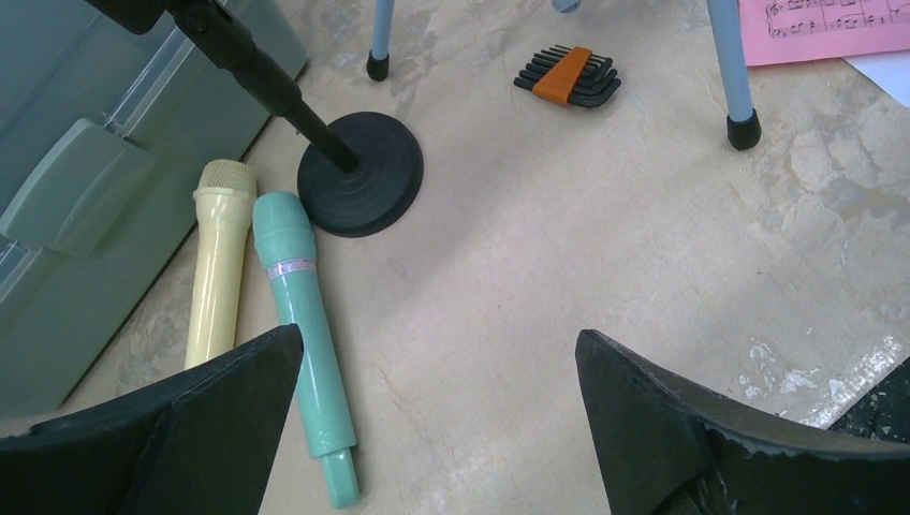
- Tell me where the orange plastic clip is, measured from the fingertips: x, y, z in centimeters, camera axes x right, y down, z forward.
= 7.9, -15.7, 20.6
